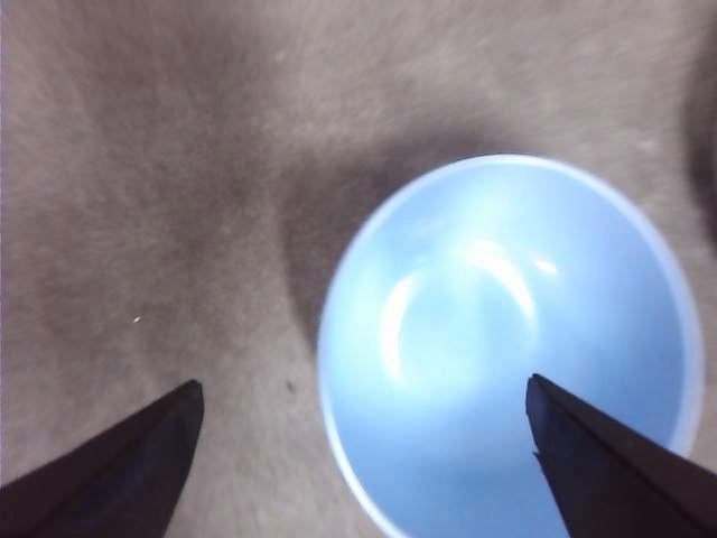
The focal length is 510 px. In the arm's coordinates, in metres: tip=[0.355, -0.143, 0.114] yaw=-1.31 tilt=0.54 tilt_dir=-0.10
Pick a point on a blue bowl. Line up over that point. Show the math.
Blue bowl: pixel (506, 268)
Where the gripper would land: (341, 378)
Offset right in the picture ≈ 0.075 m
Offset up in the picture ≈ 0.042 m
Picture right, in the arm's axes = (cos(yaw), sin(yaw)) = (cos(-1.31), sin(-1.31)) = (0.258, -0.966)
Picture up, in the arm's axes = (-sin(yaw), cos(yaw)) = (0.966, 0.258)
Move = offset right · picture right + offset up · picture up = 0.075 · (0.258, -0.966) + 0.042 · (0.966, 0.258) = (0.060, -0.062) m
New position = tip + move = (0.355, -0.143) + (0.060, -0.062) = (0.415, -0.205) m
Distance to move = √(0.060² + (-0.062)²) = 0.086 m
Already lined up (within 0.02 m)? 0.086 ≥ 0.02, so no
